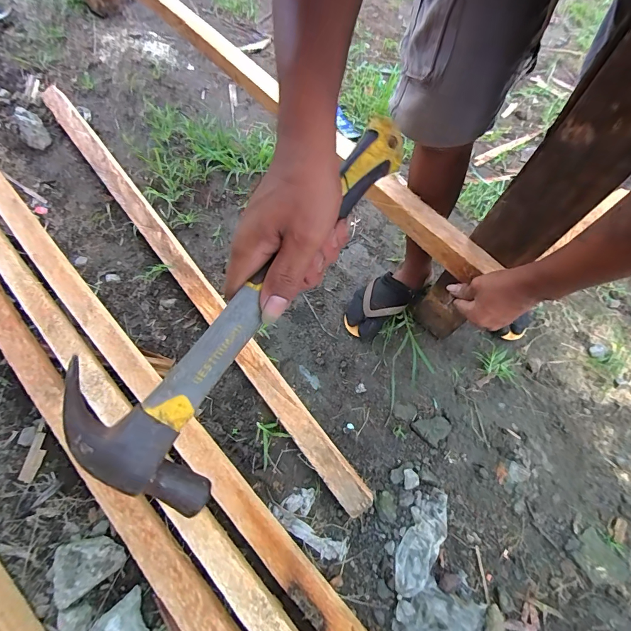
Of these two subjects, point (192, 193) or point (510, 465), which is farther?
point (192, 193)

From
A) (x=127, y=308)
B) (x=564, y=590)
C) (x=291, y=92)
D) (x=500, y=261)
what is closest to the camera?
(x=291, y=92)

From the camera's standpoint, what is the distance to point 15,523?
610 mm

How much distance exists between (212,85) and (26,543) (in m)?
1.29

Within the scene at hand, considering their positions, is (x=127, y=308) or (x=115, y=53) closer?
(x=127, y=308)

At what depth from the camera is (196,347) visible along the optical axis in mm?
234

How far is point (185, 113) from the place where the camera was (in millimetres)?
1066

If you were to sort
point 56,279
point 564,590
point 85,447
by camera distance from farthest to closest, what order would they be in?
point 56,279, point 564,590, point 85,447

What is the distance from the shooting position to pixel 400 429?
2.289 ft

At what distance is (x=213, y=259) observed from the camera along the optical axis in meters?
0.88

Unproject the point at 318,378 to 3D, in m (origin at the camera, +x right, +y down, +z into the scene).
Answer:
(0.006, 0.135, 0.750)

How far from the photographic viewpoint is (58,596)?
549mm

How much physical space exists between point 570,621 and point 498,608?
4.74 inches

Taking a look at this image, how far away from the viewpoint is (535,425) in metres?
0.72

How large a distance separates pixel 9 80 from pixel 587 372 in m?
1.81

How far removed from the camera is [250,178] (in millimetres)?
988

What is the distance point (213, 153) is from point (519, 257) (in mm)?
846

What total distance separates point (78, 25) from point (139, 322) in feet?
3.99

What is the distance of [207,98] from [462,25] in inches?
38.98

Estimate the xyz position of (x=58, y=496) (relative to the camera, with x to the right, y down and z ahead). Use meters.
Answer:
(-0.463, 0.326, 0.630)

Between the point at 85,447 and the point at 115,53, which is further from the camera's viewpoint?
the point at 115,53

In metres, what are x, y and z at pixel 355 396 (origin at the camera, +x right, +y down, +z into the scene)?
(0.084, 0.170, 0.739)

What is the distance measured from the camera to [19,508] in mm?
621
